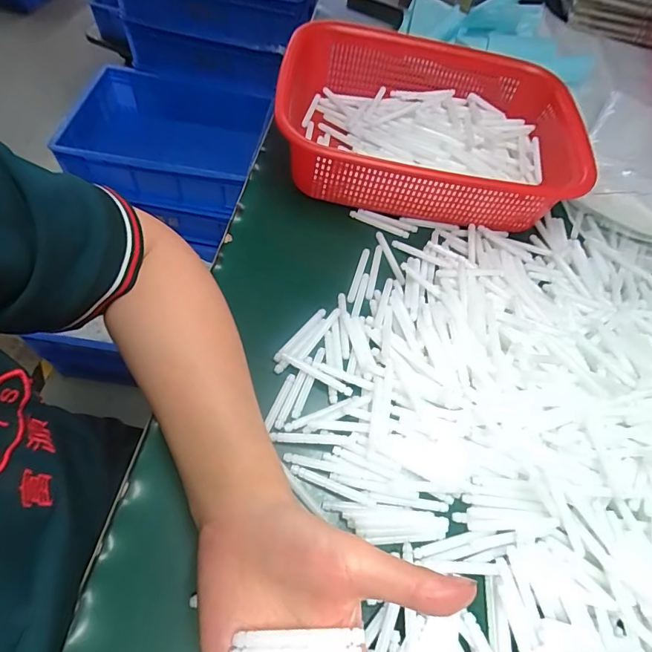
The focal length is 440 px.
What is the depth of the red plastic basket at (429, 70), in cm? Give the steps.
Edges: (273, 104), (597, 165)
Real size ≈ 32.8 cm
Size in the image = √((597 - 273)² + (165 - 104)²) = 330 px
Distance from the camera = focal length · real size / size in the image = 440 · 32.8 / 330 = 43.7 cm
